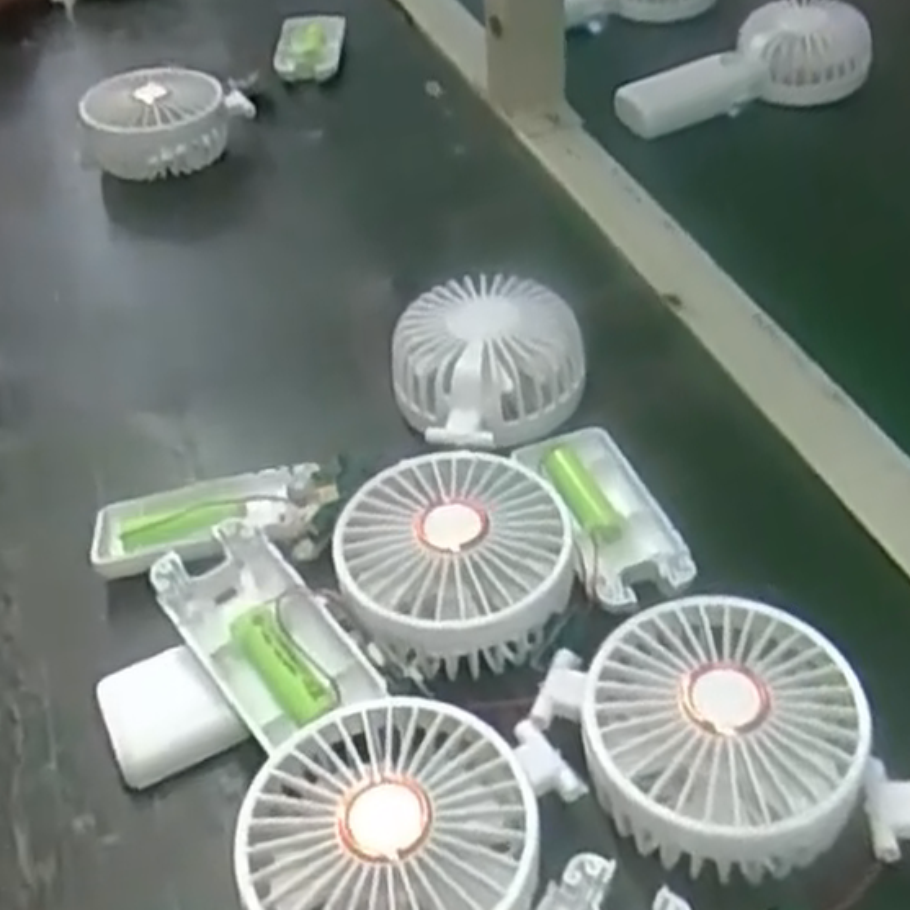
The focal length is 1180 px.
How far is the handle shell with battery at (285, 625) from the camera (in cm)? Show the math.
Edges: (222, 523), (354, 702)
Actual size ≈ 7.9 cm
Apparent size = √((354 − 222)² + (702 − 523)²) = 222 px
Depth = focal length × actual size / apparent size = 1180 × 7.9 / 222 = 42.0 cm
